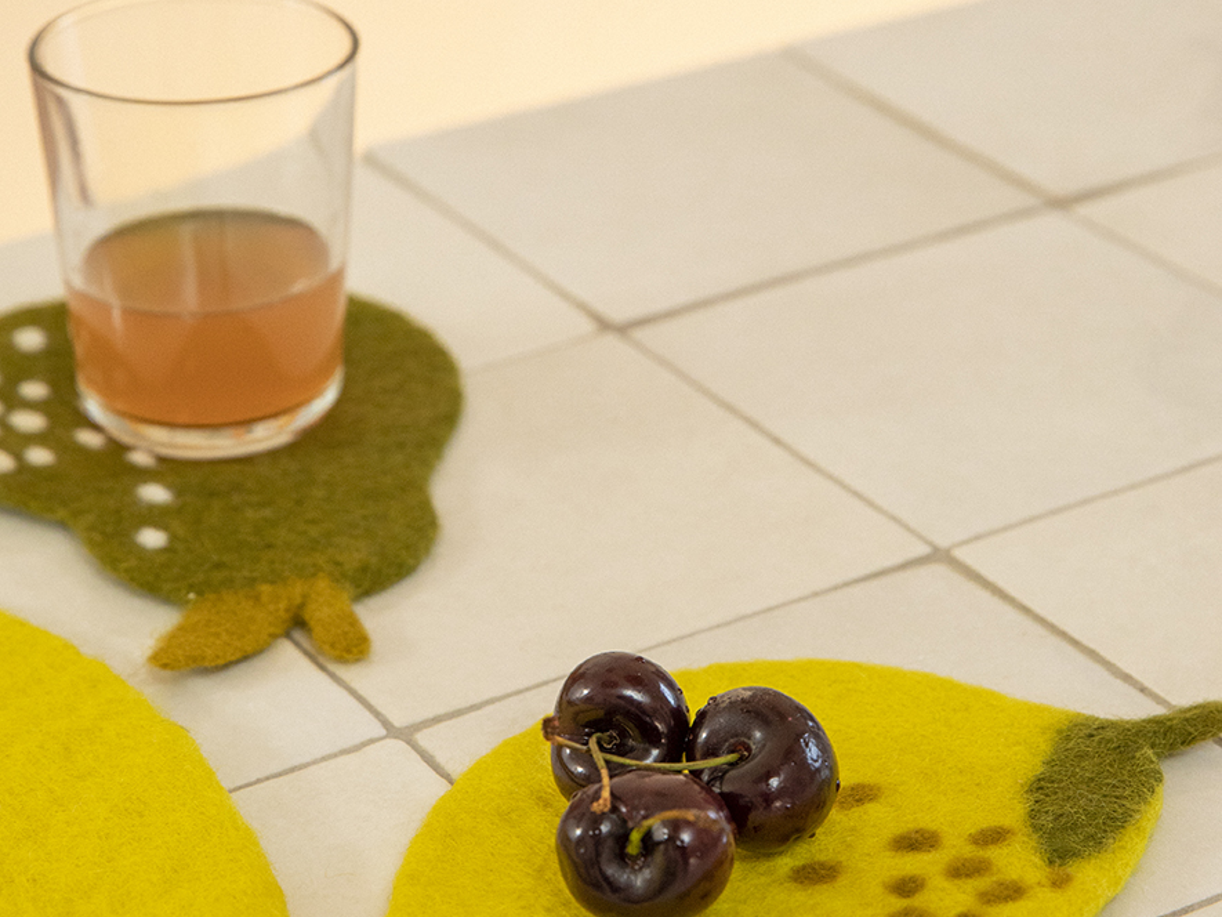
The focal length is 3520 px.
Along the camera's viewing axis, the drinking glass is 803 mm out.
